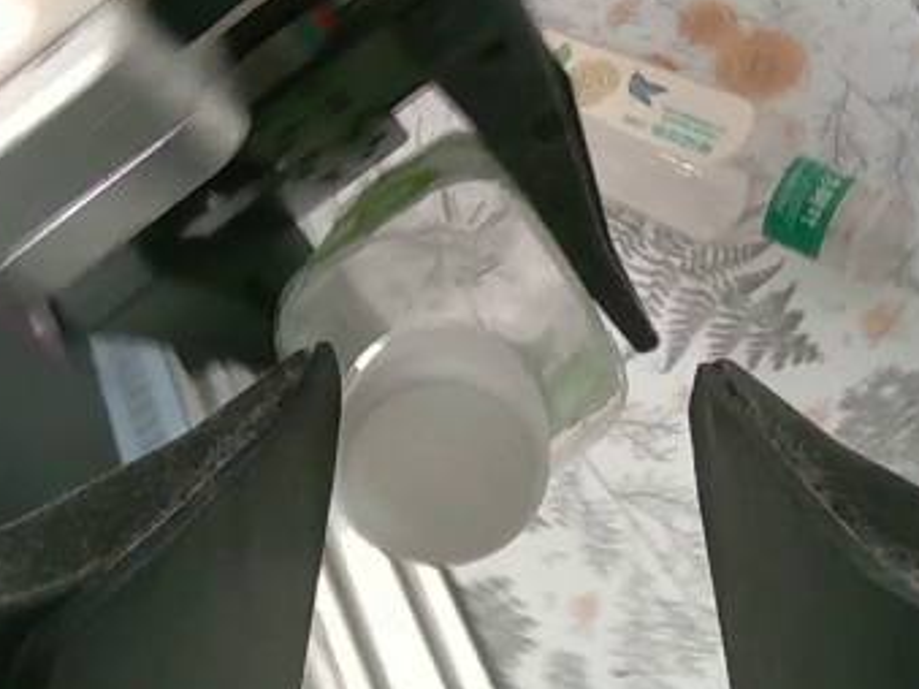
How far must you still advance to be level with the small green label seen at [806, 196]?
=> That'd be 22.8 centimetres.
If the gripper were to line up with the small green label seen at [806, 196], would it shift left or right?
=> Right, I think.
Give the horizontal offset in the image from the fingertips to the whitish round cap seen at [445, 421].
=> From here, 1.0 centimetres to the left.
